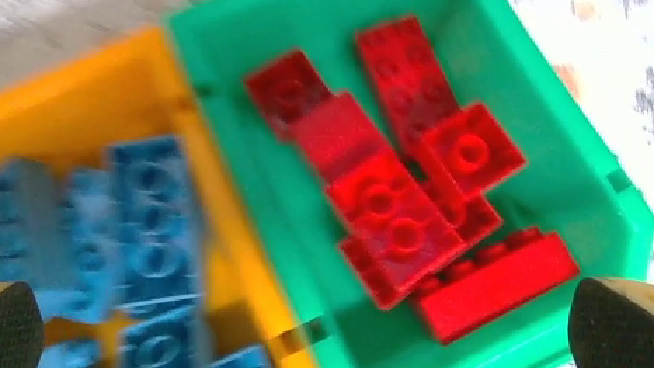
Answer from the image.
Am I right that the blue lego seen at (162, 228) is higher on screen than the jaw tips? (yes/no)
Yes.
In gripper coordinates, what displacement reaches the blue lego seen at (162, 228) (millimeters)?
The gripper should go 53mm to the left, 63mm down and 100mm forward.
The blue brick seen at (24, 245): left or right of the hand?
Left, judging by the image.
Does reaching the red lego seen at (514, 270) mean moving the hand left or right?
I'd say right.
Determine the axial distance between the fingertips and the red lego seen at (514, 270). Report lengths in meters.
Roughly 0.098m.
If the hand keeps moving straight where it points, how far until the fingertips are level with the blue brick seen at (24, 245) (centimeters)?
The blue brick seen at (24, 245) is 9.6cm ahead.
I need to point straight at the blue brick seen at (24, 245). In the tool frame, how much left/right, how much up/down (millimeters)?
Move 106mm to the left and 68mm down.
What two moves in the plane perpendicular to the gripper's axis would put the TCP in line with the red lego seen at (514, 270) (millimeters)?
The alignment correction needed for the red lego seen at (514, 270) in the gripper's own frame is 86mm to the right and 82mm down.
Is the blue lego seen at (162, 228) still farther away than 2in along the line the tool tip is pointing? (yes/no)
Yes
